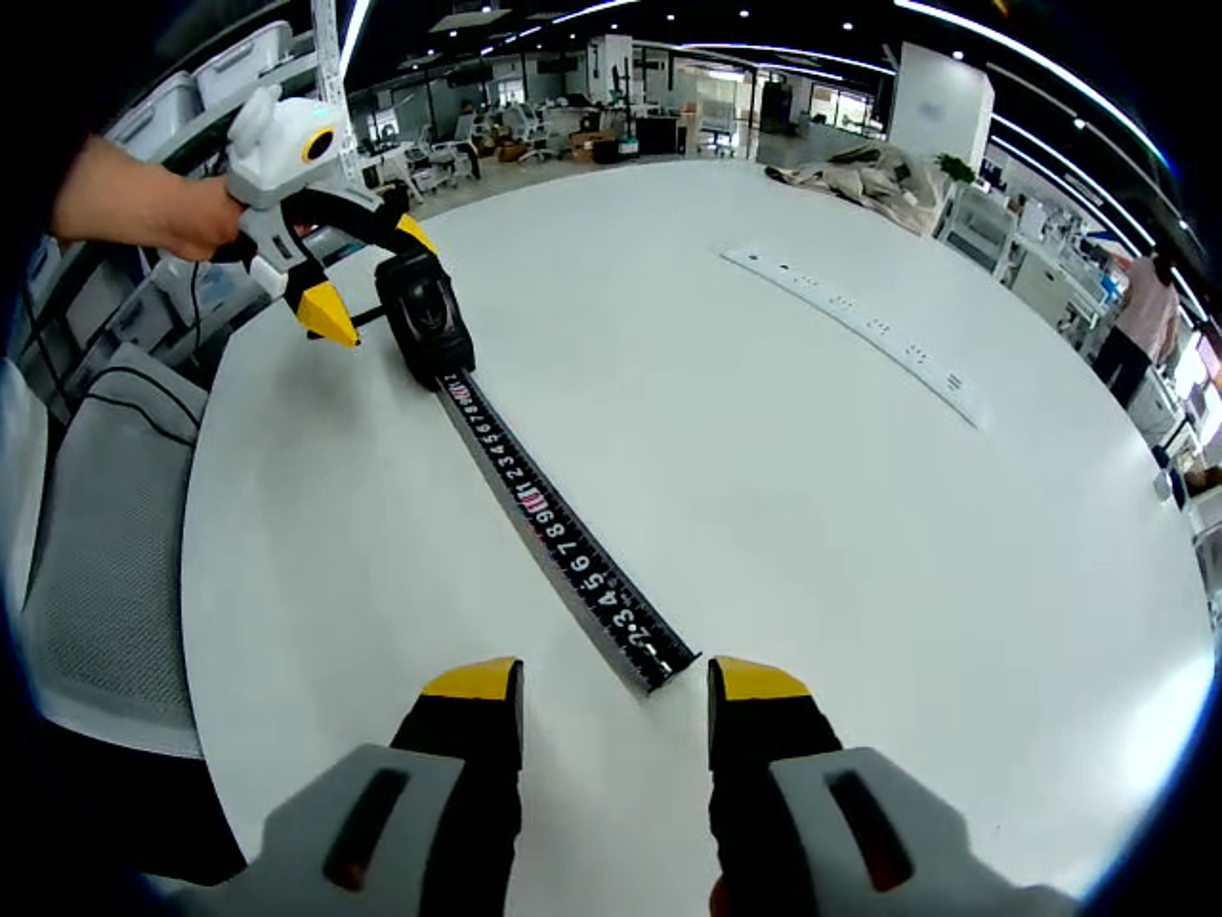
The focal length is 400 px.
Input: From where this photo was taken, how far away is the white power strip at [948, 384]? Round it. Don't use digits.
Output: twenty-six centimetres
